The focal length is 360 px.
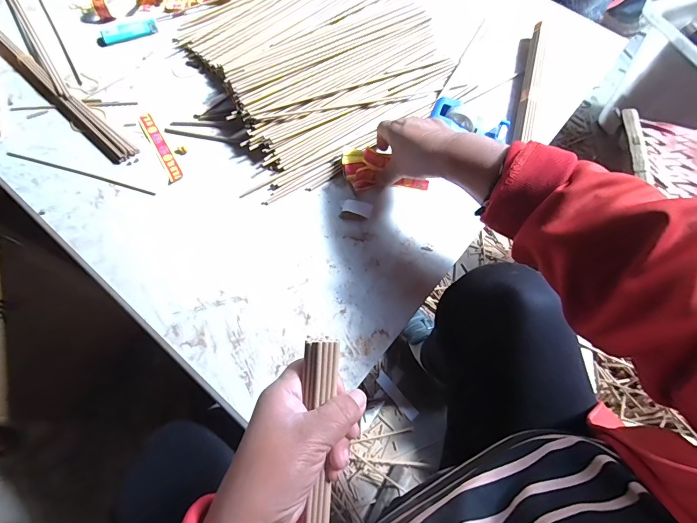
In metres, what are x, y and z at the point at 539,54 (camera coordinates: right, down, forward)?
(0.280, -0.303, 0.534)

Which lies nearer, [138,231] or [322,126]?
[138,231]

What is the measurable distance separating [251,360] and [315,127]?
0.972 ft

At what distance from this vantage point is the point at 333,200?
0.45 m

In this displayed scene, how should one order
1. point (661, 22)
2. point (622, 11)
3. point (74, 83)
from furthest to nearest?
point (622, 11) → point (661, 22) → point (74, 83)

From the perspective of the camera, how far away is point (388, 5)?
21.93 inches

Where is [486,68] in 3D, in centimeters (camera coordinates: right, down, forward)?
(21.3, -29.7, 56.0)

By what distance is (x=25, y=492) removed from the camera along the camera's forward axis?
0.68 m

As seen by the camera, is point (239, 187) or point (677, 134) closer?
point (239, 187)

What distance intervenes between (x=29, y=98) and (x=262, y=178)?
34.1 cm

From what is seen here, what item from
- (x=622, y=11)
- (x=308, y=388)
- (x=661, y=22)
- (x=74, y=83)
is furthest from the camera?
(x=622, y=11)

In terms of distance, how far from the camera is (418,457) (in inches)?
28.65

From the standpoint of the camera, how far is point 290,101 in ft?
1.53

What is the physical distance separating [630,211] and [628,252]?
28mm

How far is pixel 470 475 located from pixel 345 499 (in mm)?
566

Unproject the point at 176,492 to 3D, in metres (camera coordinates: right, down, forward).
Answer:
(-0.155, 0.207, 0.327)

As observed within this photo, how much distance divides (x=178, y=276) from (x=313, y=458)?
0.27 metres

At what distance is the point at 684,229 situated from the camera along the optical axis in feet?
0.78

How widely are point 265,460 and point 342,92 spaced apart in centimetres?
44.2

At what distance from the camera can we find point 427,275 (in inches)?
16.40

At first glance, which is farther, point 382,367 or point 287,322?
point 382,367

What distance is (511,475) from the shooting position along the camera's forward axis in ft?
0.71

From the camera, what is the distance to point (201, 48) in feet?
1.72
